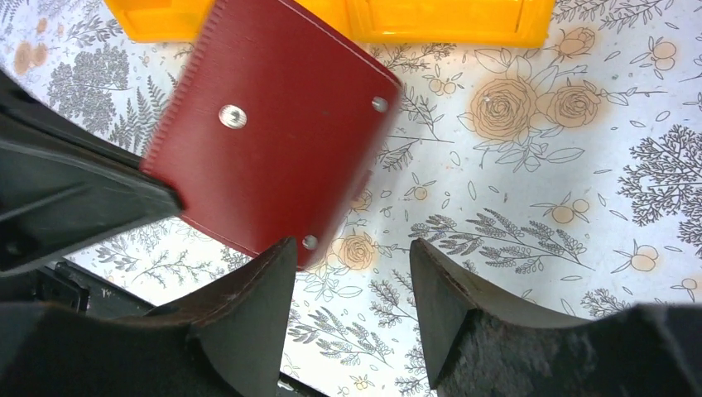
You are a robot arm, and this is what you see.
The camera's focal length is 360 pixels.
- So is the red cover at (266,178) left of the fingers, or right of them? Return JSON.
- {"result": "left"}
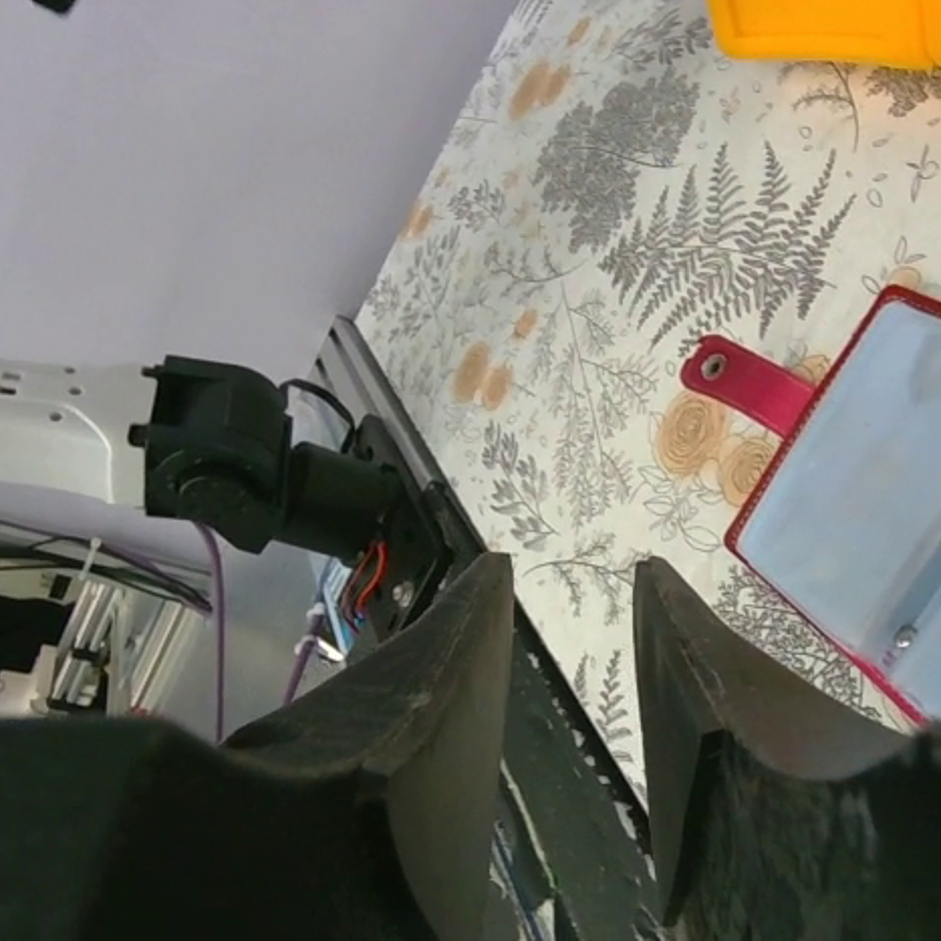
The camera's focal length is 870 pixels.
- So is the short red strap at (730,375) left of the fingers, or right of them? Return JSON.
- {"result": "right"}
